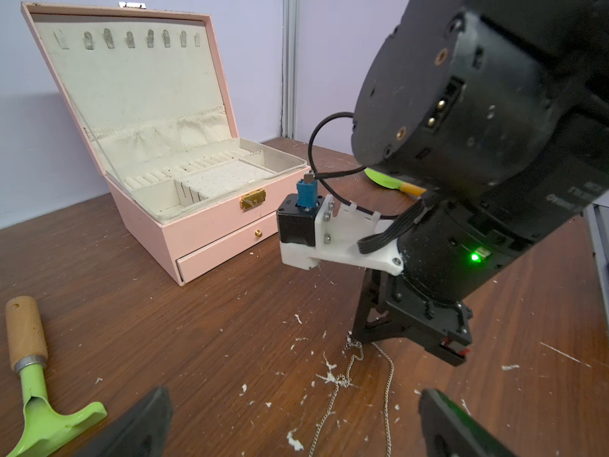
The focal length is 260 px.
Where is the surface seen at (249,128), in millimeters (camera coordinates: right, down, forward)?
(-162, -264, 748)

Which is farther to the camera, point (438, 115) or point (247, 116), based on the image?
point (247, 116)

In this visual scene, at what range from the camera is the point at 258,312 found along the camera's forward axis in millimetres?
267

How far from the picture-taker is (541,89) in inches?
3.79

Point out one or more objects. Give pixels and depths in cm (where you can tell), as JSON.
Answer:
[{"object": "jewelry box", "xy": [209, 230], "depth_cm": 31.0}, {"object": "chain", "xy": [346, 379]}]

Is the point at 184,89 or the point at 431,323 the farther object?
the point at 184,89

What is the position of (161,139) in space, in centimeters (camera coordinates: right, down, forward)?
(-23.4, -13.4, 41.5)

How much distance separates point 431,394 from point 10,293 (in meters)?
0.416

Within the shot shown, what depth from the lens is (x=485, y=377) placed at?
234mm

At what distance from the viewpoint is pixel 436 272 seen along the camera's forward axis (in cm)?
16.8

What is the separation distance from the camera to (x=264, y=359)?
0.226 m

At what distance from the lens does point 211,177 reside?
1.243ft

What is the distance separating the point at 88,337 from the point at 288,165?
0.335 metres

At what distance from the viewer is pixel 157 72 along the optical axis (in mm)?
396

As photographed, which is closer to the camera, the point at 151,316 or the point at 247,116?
the point at 151,316

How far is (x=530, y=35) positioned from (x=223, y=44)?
2.191ft

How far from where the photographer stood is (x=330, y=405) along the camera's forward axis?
19.9cm

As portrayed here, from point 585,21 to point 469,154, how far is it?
4.5 cm
